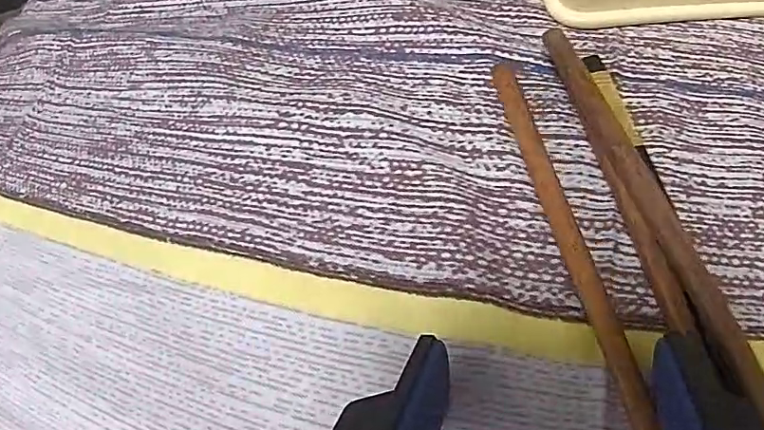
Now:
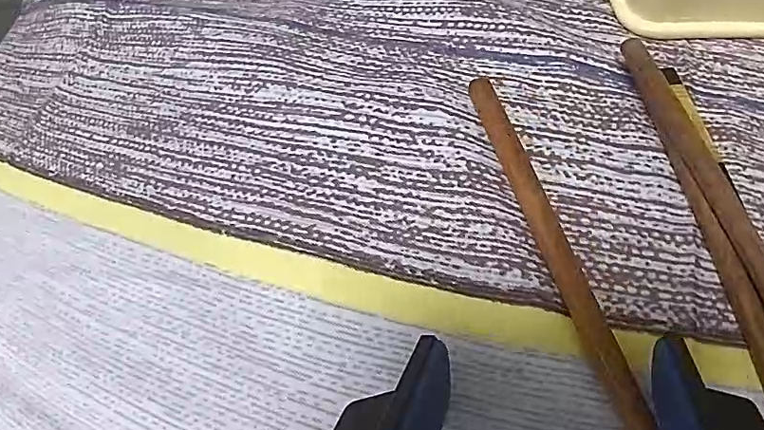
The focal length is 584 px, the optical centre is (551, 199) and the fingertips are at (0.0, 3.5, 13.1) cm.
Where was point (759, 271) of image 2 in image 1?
[676, 252]
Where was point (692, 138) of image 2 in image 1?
[609, 123]
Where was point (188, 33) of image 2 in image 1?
[142, 56]
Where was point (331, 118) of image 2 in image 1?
[267, 127]
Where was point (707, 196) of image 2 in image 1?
[624, 180]
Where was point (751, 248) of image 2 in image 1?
[666, 229]
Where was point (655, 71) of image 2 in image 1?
[574, 59]
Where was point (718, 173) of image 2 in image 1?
[636, 156]
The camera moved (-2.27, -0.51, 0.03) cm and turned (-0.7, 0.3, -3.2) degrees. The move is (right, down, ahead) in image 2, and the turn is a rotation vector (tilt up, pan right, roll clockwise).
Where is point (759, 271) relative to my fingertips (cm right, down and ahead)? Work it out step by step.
In image 1: (676, 252)
Lens distortion: too large to triangulate
Depth by eye: about 13.7 cm
Right of the camera: about 5.2 cm
Down from the camera: about 1.8 cm
From the fingertips = (right, down, depth) - fingertips = (5.2, 1.8, 13.7) - (0.0, 3.5, 13.1) = (5.2, -1.7, 0.6) cm
If I closed now, would that point be between the fingertips? no
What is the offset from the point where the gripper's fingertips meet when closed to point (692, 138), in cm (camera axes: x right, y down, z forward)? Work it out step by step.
In image 1: (609, 123)
Lens distortion: small
With the camera's turn undone = (609, 123) rotated by (0.7, -0.3, 3.2) degrees = (610, 119)
Shift in x = 610 - 692 = -82 px
Pixels from centre = 610 - 551 = 59 px
Depth = (focal length * move right - pixels from centre * move ahead) / shift = (584 * (-2.27) - 59 * 0.03) / (-82) = (-1325.68 - 1.77) / (-82) = -1327.45 / (-82) = 16.2 cm
Right of the camera = (x - centre x) * depth / focal length = (692 - 551) * 16.2 / 584 = 3.9 cm
Down from the camera = (y - centre y) * depth / focal length = (138 - 199) * 16.2 / 584 = -1.7 cm
From the fingertips = (right, down, depth) - fingertips = (3.9, -1.7, 16.2) - (0.0, 3.5, 13.1) = (3.9, -5.2, 3.1) cm
If I closed now, would that point be between the fingertips? no
